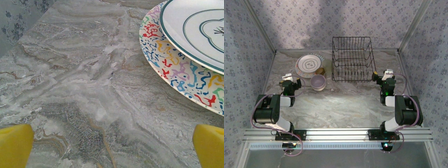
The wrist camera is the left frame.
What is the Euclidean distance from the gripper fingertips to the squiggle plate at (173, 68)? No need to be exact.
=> roughly 127 mm
